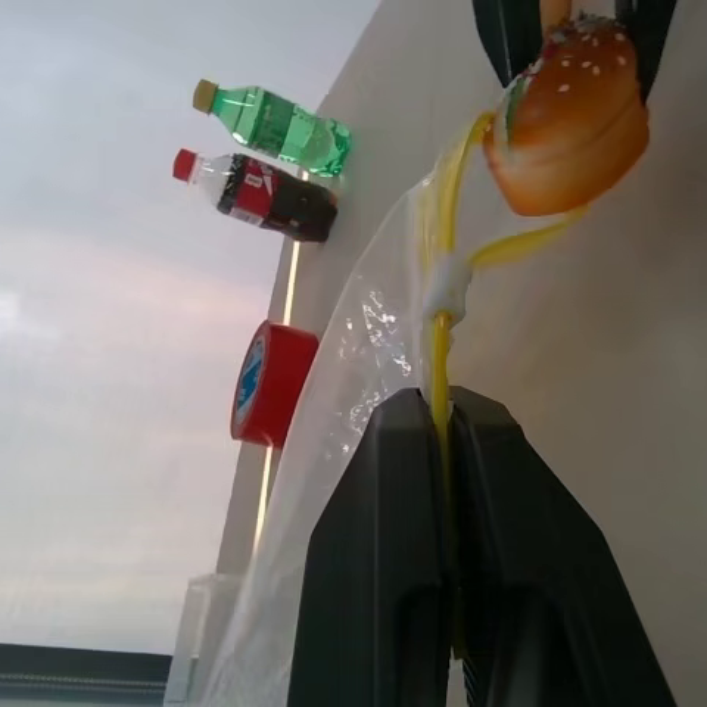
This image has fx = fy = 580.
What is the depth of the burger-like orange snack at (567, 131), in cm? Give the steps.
True size ≈ 4.3 cm
Opposite edges: (513, 210), (630, 40)
Size in the image = √((630 − 513)² + (210 − 40)²) = 206 px
Depth = focal length × true size / size in the image = 580 × 4.3 / 206 = 12.1 cm
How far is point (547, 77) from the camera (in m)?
0.12
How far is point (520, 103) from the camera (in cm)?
12.5
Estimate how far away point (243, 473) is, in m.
0.68
